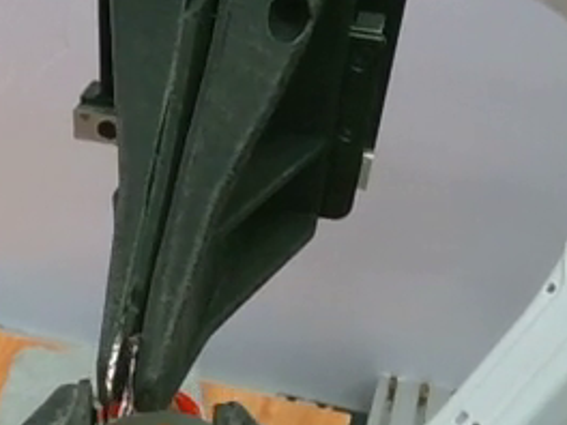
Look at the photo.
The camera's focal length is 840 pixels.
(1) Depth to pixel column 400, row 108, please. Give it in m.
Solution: About 0.724 m.
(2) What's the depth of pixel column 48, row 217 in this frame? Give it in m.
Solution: 0.837 m or so.
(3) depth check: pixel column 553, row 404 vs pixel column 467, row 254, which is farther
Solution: That's pixel column 467, row 254.
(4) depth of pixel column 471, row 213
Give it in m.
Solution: About 0.752 m.
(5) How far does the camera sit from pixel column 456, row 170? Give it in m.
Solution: Somewhere near 0.738 m.
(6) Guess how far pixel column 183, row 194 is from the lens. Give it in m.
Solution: The camera is 0.161 m from pixel column 183, row 194.
